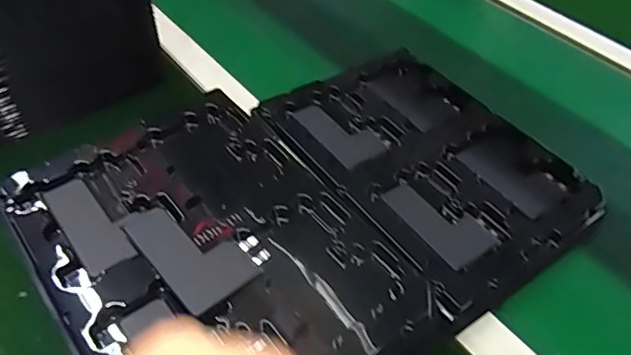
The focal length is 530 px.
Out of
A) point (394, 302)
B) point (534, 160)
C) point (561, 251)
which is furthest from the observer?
point (534, 160)

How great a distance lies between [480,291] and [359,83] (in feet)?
0.903

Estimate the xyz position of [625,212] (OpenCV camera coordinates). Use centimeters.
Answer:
(29.6, 3.4, 51.3)

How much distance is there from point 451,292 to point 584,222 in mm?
156

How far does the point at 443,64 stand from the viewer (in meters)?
0.677

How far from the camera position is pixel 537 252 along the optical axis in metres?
0.445

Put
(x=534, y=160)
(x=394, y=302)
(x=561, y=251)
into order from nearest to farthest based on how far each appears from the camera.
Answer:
(x=394, y=302)
(x=561, y=251)
(x=534, y=160)

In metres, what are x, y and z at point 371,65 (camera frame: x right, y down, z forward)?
(0.064, -0.128, 0.609)

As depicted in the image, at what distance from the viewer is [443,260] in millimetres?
432

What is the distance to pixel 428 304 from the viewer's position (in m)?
0.366

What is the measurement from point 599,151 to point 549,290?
19.1 cm

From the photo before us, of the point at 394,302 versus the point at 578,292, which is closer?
the point at 394,302

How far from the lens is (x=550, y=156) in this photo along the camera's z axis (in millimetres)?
519

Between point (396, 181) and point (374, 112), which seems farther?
point (374, 112)

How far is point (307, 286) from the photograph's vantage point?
368mm

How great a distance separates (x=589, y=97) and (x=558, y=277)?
287 millimetres

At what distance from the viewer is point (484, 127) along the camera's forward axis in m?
0.548

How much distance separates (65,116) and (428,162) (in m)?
0.384

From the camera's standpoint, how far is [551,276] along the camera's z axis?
48.1 centimetres

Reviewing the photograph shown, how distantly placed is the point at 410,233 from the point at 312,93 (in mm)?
204

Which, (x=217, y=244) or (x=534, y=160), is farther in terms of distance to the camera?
(x=534, y=160)

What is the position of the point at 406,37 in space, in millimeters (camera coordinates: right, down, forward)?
(120, -186, 708)

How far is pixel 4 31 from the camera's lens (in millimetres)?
481
